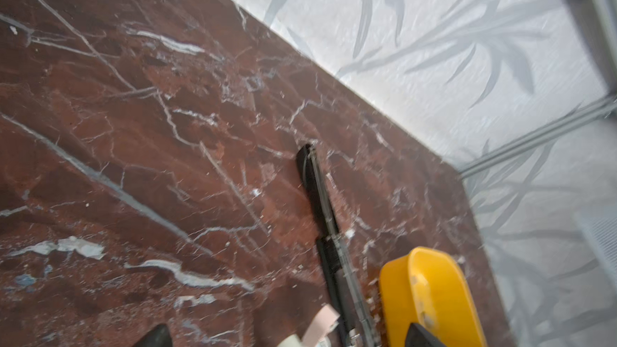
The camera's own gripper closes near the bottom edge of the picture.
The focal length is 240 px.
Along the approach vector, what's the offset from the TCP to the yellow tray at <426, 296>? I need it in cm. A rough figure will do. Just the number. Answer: 25
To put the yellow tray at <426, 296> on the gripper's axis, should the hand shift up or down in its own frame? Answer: down
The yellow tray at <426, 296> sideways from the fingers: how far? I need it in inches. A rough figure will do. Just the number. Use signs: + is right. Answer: 10
